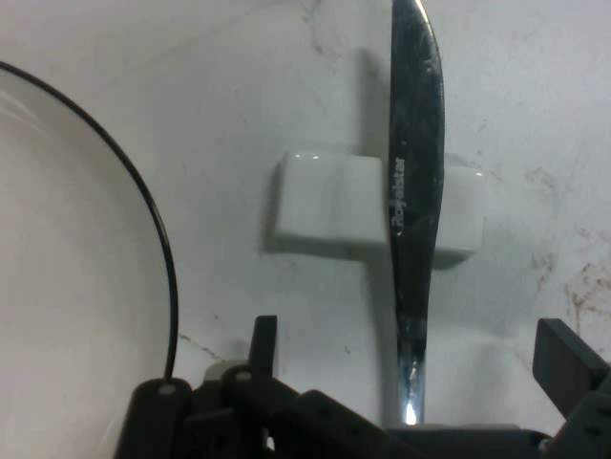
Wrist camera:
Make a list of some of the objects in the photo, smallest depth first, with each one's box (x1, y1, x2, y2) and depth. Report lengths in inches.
silver metal knife: [389, 0, 445, 425]; 7.5 in
white plate: [0, 63, 178, 459]; 8.0 in

